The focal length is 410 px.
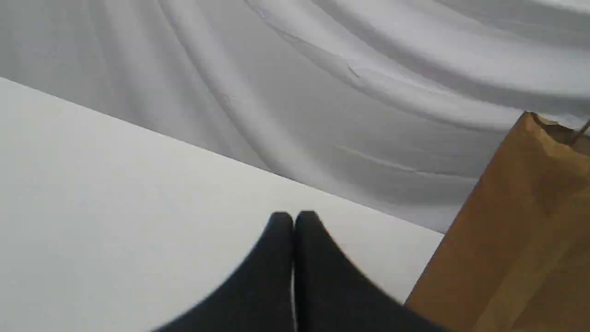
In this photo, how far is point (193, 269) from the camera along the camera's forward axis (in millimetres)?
436

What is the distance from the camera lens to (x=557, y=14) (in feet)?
2.846

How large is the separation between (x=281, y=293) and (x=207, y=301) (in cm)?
1.3

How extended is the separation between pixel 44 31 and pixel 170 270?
101.7 centimetres

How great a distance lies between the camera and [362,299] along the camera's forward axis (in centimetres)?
7.2

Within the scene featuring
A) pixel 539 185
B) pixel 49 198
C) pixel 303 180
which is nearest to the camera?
pixel 539 185

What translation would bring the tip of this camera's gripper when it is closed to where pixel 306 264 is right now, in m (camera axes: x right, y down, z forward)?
(0.002, -0.004, -0.034)

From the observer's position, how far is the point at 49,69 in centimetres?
119.7

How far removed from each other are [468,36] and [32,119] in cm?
102.8

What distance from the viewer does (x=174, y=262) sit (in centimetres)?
43.6

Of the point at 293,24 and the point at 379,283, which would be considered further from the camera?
the point at 293,24

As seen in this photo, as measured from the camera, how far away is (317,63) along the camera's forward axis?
1163 mm

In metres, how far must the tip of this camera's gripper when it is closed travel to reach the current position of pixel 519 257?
0.259

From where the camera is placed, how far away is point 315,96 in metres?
1.211

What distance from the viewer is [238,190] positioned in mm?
626

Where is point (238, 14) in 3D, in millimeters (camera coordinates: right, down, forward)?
(-138, -344, 1120)

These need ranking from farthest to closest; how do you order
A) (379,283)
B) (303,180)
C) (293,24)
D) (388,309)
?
(303,180) → (293,24) → (379,283) → (388,309)

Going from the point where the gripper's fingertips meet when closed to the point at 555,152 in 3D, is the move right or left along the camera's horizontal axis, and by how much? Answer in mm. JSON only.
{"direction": "right", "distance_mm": 183}

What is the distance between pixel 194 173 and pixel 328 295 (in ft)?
1.871

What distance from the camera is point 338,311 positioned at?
0.067m

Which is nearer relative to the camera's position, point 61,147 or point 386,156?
point 61,147

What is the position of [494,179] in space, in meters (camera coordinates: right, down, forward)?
(0.158, 0.029, 0.323)

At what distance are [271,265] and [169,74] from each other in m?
1.206

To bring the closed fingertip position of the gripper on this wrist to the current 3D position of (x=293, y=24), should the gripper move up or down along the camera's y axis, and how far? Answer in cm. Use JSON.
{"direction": "up", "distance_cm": 34.6}

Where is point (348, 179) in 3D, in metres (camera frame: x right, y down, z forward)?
(0.190, 0.122, 1.358)

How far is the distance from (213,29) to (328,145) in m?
0.481

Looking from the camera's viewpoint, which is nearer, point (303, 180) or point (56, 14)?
point (56, 14)
